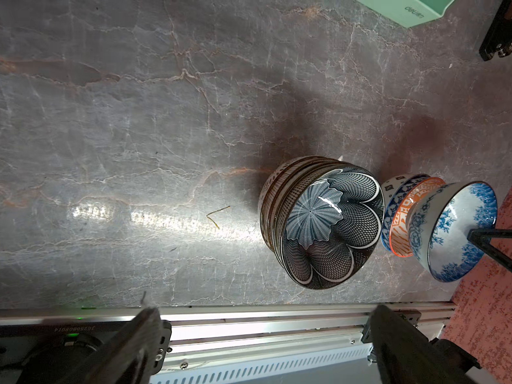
To grasp the blue-white bowl at (458, 208), the gripper must open about 4.7 inches.
